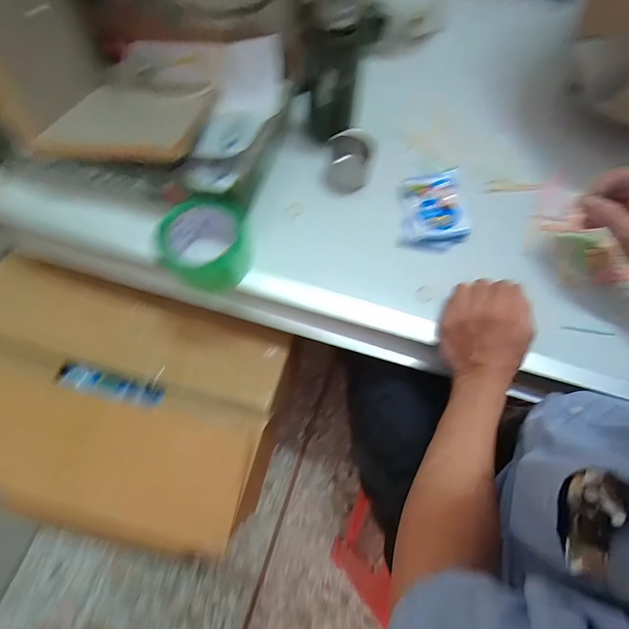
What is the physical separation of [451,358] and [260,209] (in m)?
0.319

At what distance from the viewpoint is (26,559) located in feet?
3.049

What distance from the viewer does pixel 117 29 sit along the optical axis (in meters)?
0.590

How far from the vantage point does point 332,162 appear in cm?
53.8

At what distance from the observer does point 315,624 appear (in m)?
0.905

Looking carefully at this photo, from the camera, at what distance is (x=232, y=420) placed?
0.547 m

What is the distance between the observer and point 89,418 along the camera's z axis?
0.508 meters

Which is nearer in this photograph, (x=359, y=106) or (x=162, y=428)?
(x=162, y=428)

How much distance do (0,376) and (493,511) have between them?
58.5cm

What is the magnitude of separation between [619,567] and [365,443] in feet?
1.139

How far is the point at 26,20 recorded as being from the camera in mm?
456

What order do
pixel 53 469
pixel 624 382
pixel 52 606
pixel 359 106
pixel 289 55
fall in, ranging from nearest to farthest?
pixel 624 382 → pixel 53 469 → pixel 289 55 → pixel 359 106 → pixel 52 606

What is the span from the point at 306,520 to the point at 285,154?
3.063 ft

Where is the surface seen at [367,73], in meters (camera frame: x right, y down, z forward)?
(0.103, -0.468, 0.711)

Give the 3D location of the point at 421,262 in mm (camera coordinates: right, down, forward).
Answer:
(160, -78, 546)

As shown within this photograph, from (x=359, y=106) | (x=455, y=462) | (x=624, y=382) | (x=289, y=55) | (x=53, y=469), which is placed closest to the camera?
(x=455, y=462)

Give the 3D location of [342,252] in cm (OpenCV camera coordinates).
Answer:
(4.3, -9.5, 55.8)

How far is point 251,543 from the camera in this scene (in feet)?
3.218

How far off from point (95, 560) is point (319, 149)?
1183 millimetres

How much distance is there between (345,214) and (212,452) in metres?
0.398

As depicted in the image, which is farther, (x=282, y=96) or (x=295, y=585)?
(x=295, y=585)

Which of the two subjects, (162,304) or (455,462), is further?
(162,304)

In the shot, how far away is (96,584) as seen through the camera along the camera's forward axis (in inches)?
38.00
